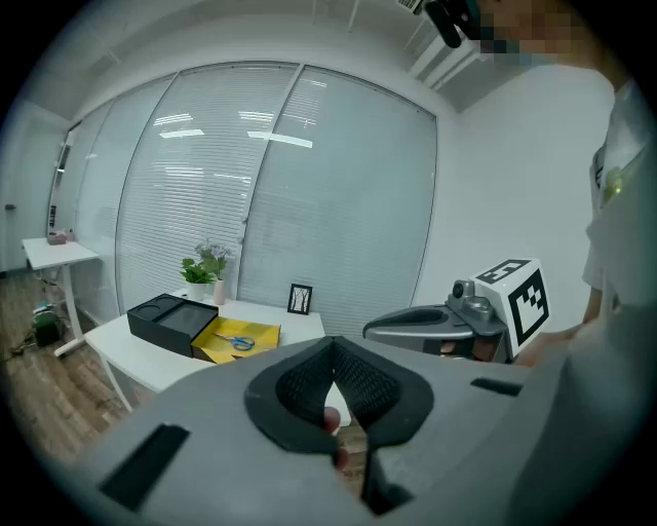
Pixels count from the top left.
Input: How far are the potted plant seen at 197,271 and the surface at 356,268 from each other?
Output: approx. 83.2 centimetres
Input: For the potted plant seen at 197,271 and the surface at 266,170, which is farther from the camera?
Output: the surface at 266,170
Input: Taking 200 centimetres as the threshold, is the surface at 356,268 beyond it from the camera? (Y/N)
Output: N
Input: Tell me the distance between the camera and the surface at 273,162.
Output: approx. 72.9 centimetres
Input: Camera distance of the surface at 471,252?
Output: approx. 62.0 centimetres
